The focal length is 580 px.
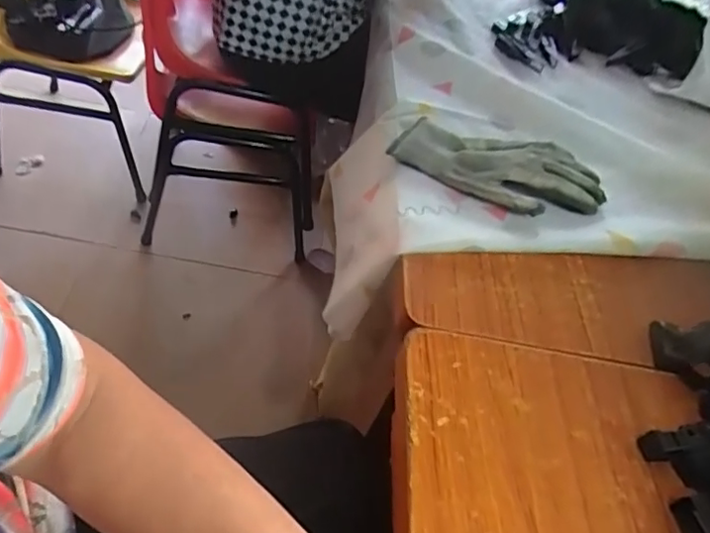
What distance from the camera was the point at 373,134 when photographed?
27.58 inches

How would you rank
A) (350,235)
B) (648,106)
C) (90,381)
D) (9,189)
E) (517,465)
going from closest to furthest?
(90,381), (517,465), (350,235), (648,106), (9,189)

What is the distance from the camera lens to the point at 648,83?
34.00 inches

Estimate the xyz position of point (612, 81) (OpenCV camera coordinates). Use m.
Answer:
(0.340, -0.249, 0.849)

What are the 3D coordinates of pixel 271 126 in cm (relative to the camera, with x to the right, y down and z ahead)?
(-15.5, -25.8, 106.2)

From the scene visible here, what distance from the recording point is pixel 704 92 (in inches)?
30.26

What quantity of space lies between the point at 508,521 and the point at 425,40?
0.592 metres

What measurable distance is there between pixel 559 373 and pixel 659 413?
78mm

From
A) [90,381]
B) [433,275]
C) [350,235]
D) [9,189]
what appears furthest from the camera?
[9,189]

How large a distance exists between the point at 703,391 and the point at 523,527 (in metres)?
0.211

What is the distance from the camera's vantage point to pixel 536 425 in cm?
46.3

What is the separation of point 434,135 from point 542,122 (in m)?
0.149

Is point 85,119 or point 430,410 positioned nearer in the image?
point 430,410

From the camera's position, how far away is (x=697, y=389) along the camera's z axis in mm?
519

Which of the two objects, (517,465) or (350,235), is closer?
(517,465)

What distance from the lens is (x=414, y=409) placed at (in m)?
0.445

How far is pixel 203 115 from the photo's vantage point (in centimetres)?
103.9

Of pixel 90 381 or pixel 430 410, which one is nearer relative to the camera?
pixel 90 381

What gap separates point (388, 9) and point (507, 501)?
26.72 inches

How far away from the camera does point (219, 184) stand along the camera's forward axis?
4.083ft

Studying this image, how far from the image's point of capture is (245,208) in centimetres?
131.6

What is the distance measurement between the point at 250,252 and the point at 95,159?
0.400m

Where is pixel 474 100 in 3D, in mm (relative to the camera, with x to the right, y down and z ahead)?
(139, -198, 727)
